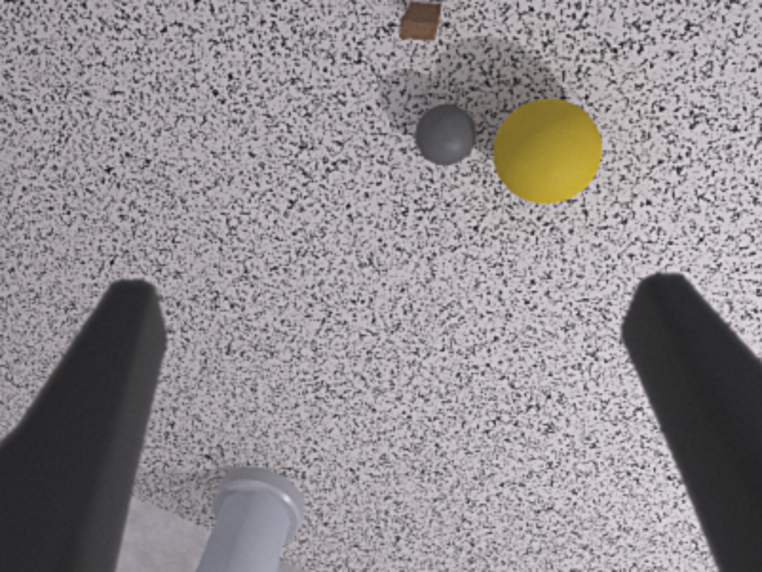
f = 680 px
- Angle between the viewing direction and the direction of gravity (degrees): 31 deg
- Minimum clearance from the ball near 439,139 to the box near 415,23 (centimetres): 5 centimetres
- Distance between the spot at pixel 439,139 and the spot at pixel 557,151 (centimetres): 7 centimetres
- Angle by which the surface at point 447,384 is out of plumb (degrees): 90 deg
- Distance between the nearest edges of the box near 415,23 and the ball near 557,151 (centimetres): 7 centimetres
